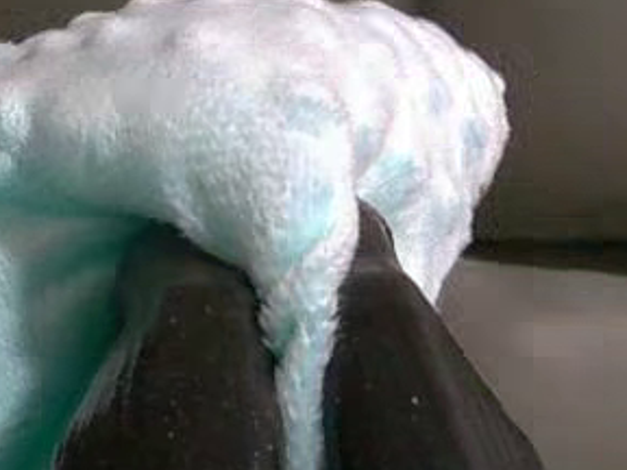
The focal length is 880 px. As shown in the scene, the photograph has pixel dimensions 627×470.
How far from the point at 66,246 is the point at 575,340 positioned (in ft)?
2.083

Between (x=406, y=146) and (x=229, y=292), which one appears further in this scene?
(x=406, y=146)

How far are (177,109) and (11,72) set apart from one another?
0.042m

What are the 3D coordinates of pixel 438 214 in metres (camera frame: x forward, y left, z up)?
(0.127, -0.017, 0.003)

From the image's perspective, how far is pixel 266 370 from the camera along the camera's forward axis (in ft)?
0.222

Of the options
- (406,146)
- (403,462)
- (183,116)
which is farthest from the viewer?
(406,146)

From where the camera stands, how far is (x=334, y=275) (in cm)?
7.3

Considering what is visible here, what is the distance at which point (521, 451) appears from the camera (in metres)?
0.066

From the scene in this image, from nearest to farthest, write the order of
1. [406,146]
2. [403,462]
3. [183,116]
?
1. [403,462]
2. [183,116]
3. [406,146]

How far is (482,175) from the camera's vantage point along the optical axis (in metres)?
0.152

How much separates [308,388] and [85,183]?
0.038 metres

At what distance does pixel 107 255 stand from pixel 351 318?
33 millimetres

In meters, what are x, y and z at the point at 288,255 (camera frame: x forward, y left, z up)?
(0.073, 0.002, -0.002)

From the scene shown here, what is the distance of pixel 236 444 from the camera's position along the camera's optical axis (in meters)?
0.060

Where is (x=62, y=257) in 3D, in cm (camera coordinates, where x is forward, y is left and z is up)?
(9.5, 2.8, -0.3)

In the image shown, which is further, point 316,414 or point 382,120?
point 382,120

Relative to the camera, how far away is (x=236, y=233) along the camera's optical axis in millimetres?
75

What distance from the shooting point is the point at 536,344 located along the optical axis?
68.5 cm

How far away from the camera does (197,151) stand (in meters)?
0.081

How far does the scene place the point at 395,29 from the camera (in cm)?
14.4

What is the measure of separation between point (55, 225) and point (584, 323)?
63.9 cm

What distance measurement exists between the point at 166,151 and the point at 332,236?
0.019m

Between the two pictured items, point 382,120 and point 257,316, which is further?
point 382,120
